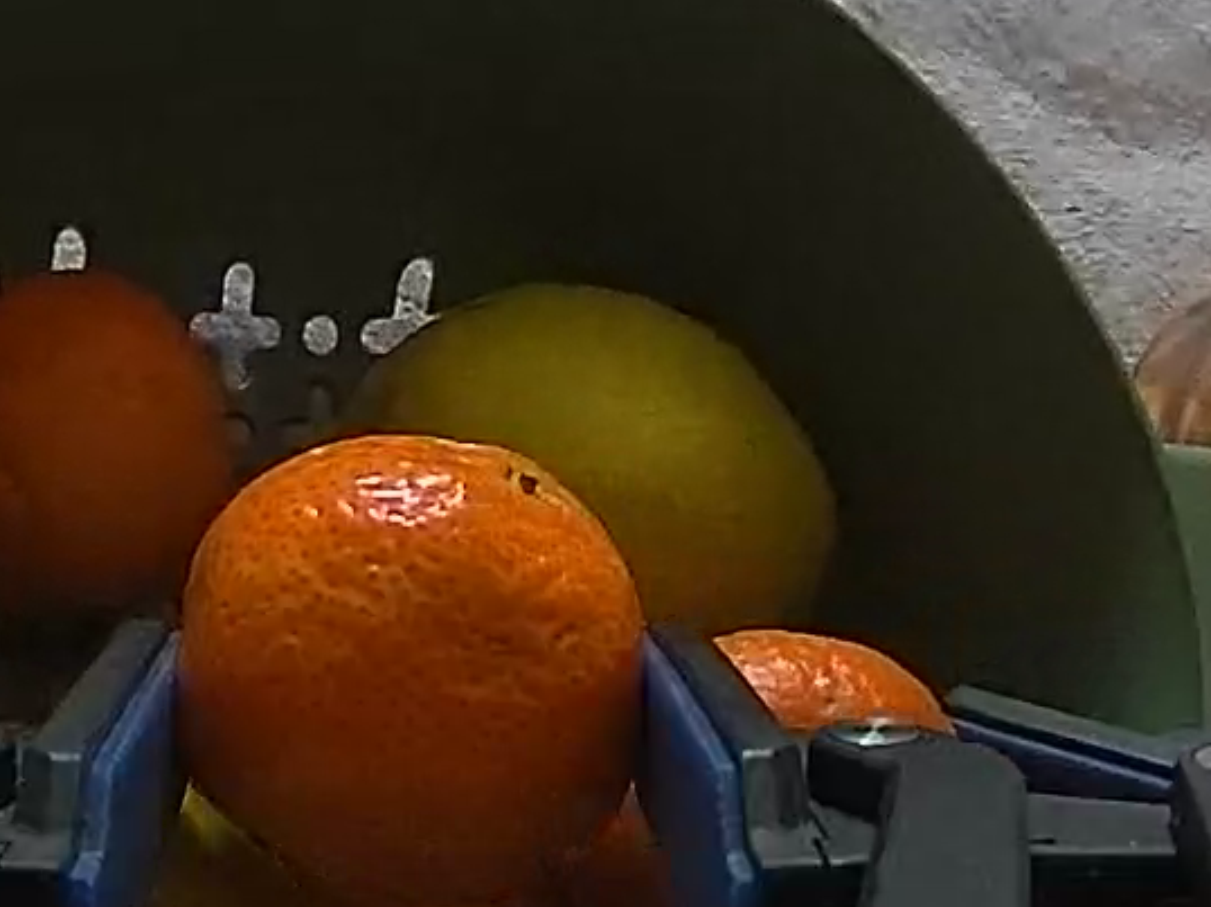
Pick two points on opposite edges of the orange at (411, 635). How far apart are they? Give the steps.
Physical size ≈ 4.0 cm
Edge pixels: (396, 899), (423, 438)
Size in the image = √((423 − 396)² + (899 − 438)²) = 462 px
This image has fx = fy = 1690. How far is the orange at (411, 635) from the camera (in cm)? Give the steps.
Depth = focal length × physical size ÷ size in the image = 1690 × 4.0 ÷ 462 = 14.6 cm
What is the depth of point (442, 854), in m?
0.134
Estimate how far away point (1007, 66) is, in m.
0.342
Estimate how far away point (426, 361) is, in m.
0.212
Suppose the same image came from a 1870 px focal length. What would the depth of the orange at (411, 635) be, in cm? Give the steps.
Depth = focal length × physical size ÷ size in the image = 1870 × 4.0 ÷ 462 = 16.2 cm
